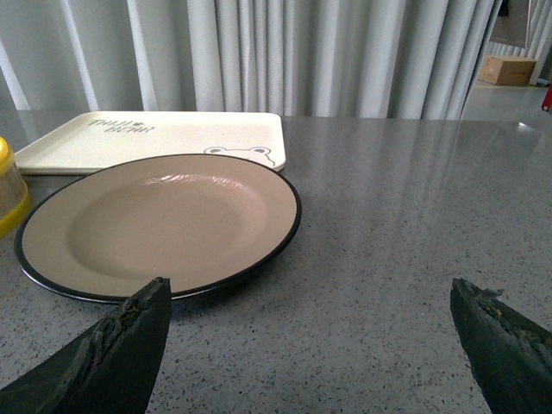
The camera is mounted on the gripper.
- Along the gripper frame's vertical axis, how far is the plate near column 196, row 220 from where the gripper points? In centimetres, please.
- Down 10.3 cm.
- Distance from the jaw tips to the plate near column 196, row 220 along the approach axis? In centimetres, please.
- 20.5 cm.
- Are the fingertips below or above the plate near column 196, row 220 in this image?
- Below.
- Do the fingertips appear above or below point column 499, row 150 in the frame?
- Below.
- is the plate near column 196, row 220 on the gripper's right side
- No.
